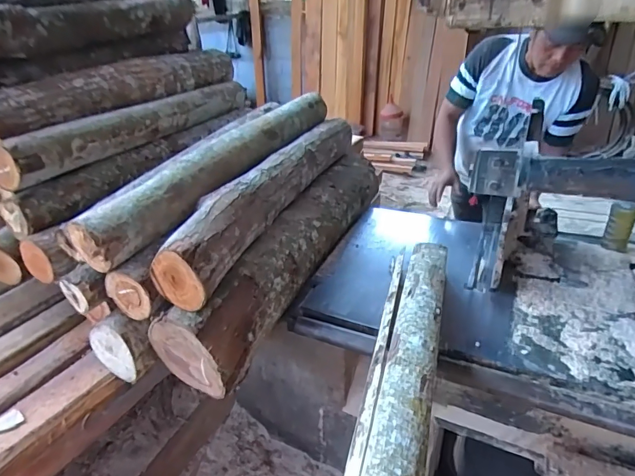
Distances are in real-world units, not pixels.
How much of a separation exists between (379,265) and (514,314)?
0.381 m

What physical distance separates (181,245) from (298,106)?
2.912ft

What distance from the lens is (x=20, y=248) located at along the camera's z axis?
3.317 ft

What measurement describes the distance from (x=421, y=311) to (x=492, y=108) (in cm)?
102.1

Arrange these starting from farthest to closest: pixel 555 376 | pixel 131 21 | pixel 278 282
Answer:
pixel 131 21 > pixel 278 282 > pixel 555 376

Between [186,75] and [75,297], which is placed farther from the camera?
[186,75]

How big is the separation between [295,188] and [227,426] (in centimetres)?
91.7

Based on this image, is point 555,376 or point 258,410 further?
point 258,410

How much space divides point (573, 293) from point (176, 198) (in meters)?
1.027

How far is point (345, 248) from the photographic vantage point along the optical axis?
1.364 m

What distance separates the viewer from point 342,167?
1610 mm

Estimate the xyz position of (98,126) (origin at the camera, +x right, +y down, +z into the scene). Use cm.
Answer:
(-63.8, -32.2, 113.0)

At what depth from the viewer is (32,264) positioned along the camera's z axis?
1018 millimetres

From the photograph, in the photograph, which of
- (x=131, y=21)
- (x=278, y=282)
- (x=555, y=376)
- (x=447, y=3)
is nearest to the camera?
(x=447, y=3)

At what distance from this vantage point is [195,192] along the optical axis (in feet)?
3.420

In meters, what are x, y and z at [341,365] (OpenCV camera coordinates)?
(0.061, 0.359, 1.172)

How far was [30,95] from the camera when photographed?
3.348 ft

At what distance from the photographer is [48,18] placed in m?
1.133

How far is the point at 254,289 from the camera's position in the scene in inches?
39.66

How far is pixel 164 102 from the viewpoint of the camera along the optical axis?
4.465ft

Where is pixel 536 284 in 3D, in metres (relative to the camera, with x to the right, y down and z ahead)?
(0.562, 0.121, 1.132)

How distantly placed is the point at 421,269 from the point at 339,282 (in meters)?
0.247
